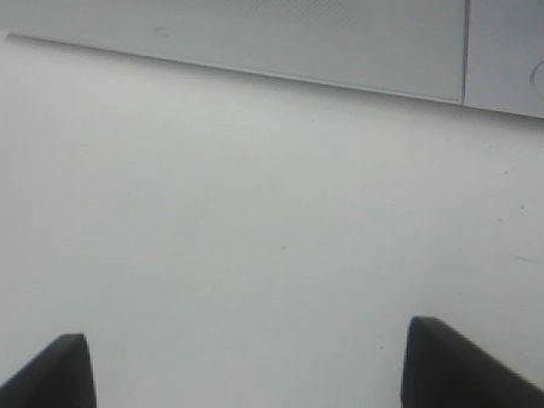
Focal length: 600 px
Query: how far is point 118,67 from point 288,180 in real life
Result: about 15.9 centimetres
Query: how far apart point 348,220 and point 363,38
Result: about 8.6 centimetres
Query: distance from point 226,266 to point 414,240?
Result: about 9.4 centimetres
Query: Determine whether point 363,38 is positioned at a distance of less than 10 centimetres from the camera. Write 1 for yes and 0 for no.
Result: 0
Query: Work out how far point 118,67 is from the camera's viewpoint.
Result: about 40.1 centimetres
Query: i need the depth for point 226,266
Result: about 30.8 centimetres
Query: How far from the camera would you say point 451,208 is?
Result: about 29.3 centimetres
